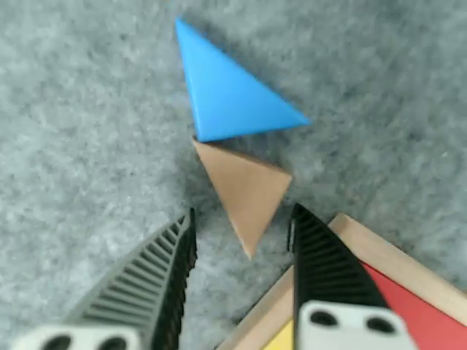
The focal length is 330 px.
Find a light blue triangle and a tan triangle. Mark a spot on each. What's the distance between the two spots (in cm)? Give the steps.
Light blue triangle: pixel (225, 98), depth: about 9.5 cm
Tan triangle: pixel (248, 189), depth: about 10.6 cm
Offset across the image: about 2.8 cm
Depth offset = 10.6 - 9.5 = 1.1 cm
Total distance = sqrt(offset across the image^2 + depth offset^2) = sqrt(2.8^2 + 1.1^2) = 3.0 cm
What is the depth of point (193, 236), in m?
0.113
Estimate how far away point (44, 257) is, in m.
0.119
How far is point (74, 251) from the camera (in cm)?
11.9
